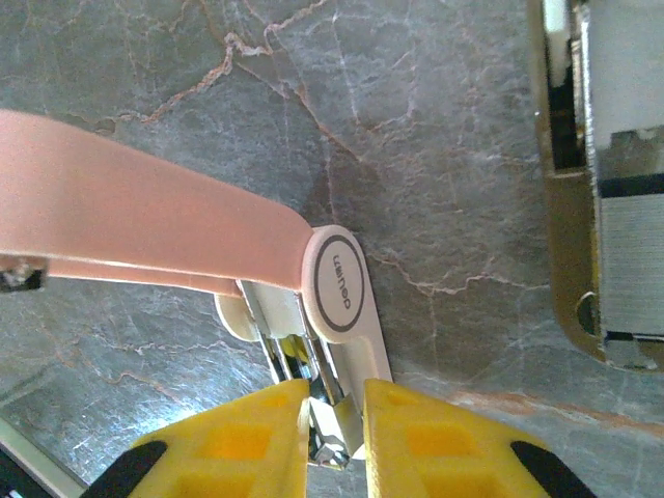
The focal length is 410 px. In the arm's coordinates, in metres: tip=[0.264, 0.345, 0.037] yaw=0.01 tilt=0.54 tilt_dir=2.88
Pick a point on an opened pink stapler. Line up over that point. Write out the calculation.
Opened pink stapler: at (156, 223)
Spot straight below the gripper: (337, 398)
Error right in the image ≈ -0.009 m
Error up in the image ≈ 0.048 m
Image right, in the arm's axes = (cos(yaw), sin(yaw)) = (cos(0.01), sin(0.01)) = (1.000, 0.010)
Image up, in the arm's axes = (-sin(yaw), cos(yaw)) = (-0.010, 1.000)
Move = error right * image right + error up * image up = -0.009 * (1.000, 0.010) + 0.048 * (-0.010, 1.000) = (-0.009, 0.048) m
Goal = tip + move = (0.264, 0.345) + (-0.009, 0.048) = (0.255, 0.393) m
Length of the move = sqrt((-0.009)^2 + 0.048^2) = 0.049 m
Lined up to begin with (within 0.02 m)? 0.049 >= 0.02, so no
